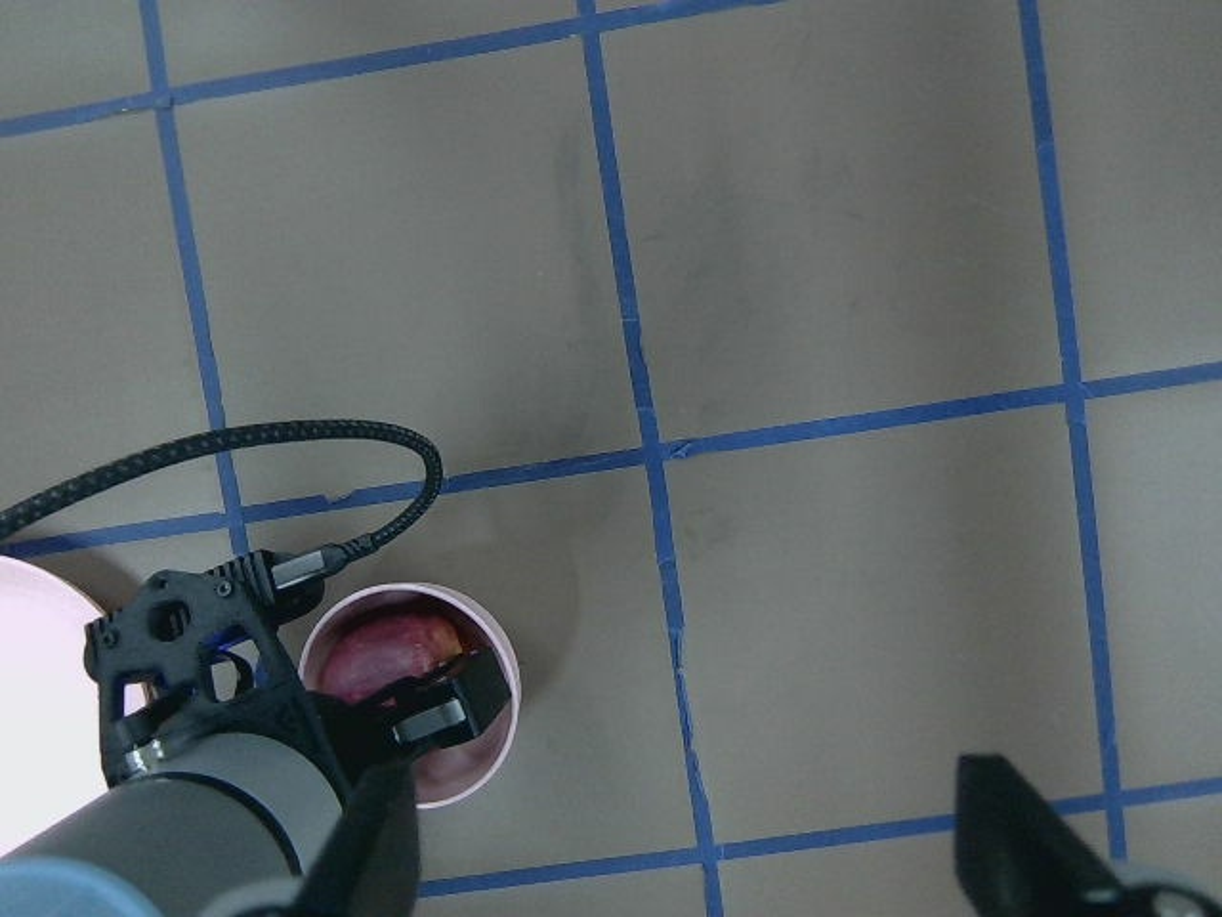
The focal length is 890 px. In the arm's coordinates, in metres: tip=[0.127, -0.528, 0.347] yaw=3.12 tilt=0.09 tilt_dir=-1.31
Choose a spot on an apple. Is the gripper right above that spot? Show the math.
Apple: at (396, 644)
Going straight down, the gripper lands at: (657, 549)
Error right in the picture ~ -0.138 m
Error up in the picture ~ -0.042 m
Picture right, in the arm's axes = (cos(yaw), sin(yaw)) = (cos(3.12), sin(3.12)) = (-1.000, 0.022)
Picture up, in the arm's axes = (-sin(yaw), cos(yaw)) = (-0.022, -1.000)
Move = error right * picture right + error up * picture up = -0.138 * (-1.000, 0.022) + (-0.042) * (-0.022, -1.000) = (0.139, 0.039) m
Target = tip + move = (0.127, -0.528) + (0.139, 0.039) = (0.266, -0.489) m
Distance to move = sqrt(0.139**2 + 0.039**2) = 0.144 m
Lined up (within 0.02 m)? 0.144 >= 0.02, so no
